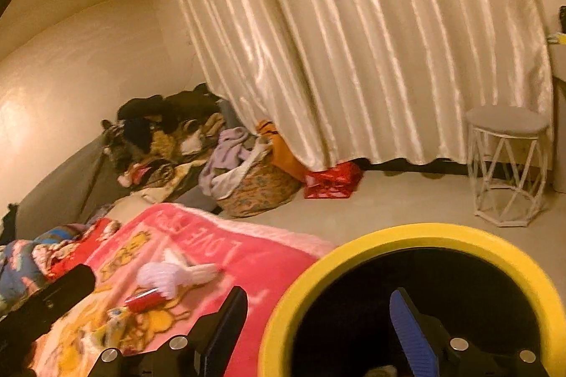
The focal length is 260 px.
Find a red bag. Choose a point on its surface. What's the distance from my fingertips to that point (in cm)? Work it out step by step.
Where the fingertips would meet: pixel (322, 297), depth ~ 12.9 cm
Red bag: pixel (338, 182), depth ~ 150.5 cm
Forward = object depth - fingertip depth = 150.5 - 12.9 = 137.6 cm
Right of the fingertips ~ 10.6 cm
Down from the fingertips ~ -30.2 cm
Straight-line distance = sqrt(forward**2 + right**2 + down**2) = sqrt(137.6**2 + 10.6**2 + (-30.2)**2) = 141.3 cm
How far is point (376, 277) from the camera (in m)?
0.291
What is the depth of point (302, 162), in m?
1.522
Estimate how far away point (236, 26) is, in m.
1.171
